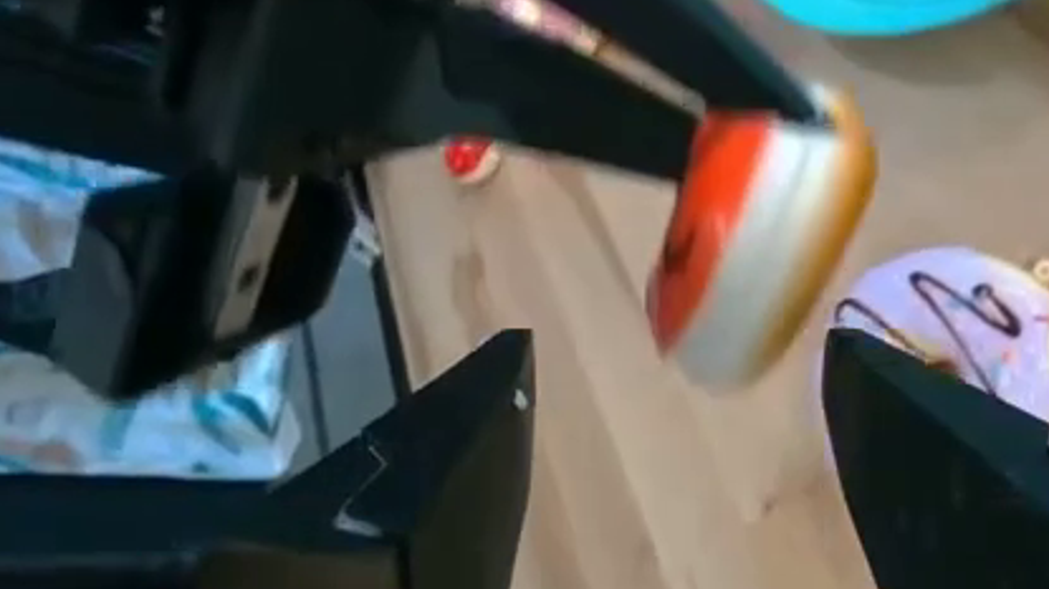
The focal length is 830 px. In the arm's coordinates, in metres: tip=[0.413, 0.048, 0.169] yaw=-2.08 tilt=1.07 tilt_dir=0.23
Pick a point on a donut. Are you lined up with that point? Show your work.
Donut: pixel (759, 251)
Going straight down, the gripper lands at: (724, 382)
Offset right in the image ~ 0.011 m
Offset up in the image ~ 0.014 m
Image right, in the arm's axes = (cos(yaw), sin(yaw)) = (cos(-2.08), sin(-2.08)) = (-0.487, -0.873)
Image up, in the arm's axes = (-sin(yaw), cos(yaw)) = (0.873, -0.487)
Move = offset right * image right + offset up * image up = 0.011 * (-0.487, -0.873) + 0.014 * (0.873, -0.487) = (0.007, -0.016) m
New position = tip + move = (0.413, 0.048) + (0.007, -0.016) = (0.420, 0.032) m
Length of the move = sqrt(0.007**2 + (-0.016)**2) = 0.017 m
Lined up (within 0.02 m)? 0.017 < 0.02, so yes
